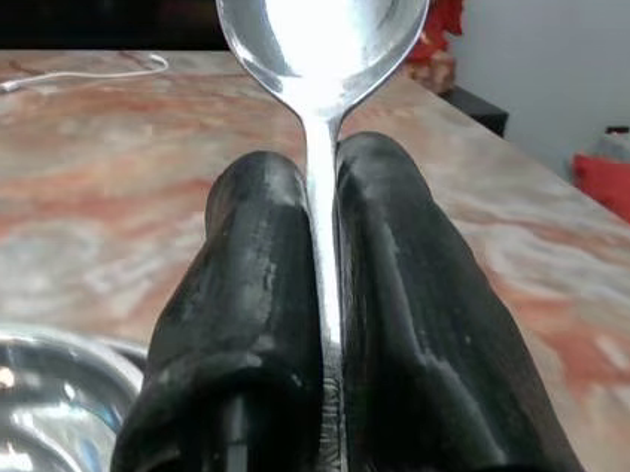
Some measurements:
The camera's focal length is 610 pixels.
1. For this image, determine the depth of pixel column 572, row 255. Give it in mm. Number only.
415
2. In this image, which is closer: pixel column 24, row 441 or pixel column 623, row 341?
pixel column 24, row 441
3. Next: pixel column 337, row 18 or pixel column 76, row 405, which is closer to the camera?
pixel column 337, row 18
4. Which is farther out, pixel column 530, row 279 or pixel column 54, row 285?
pixel column 530, row 279
5. If I drew a straight line from pixel column 76, row 405 to pixel column 24, row 441, how long would it be? Give it in mm. Number only.
21
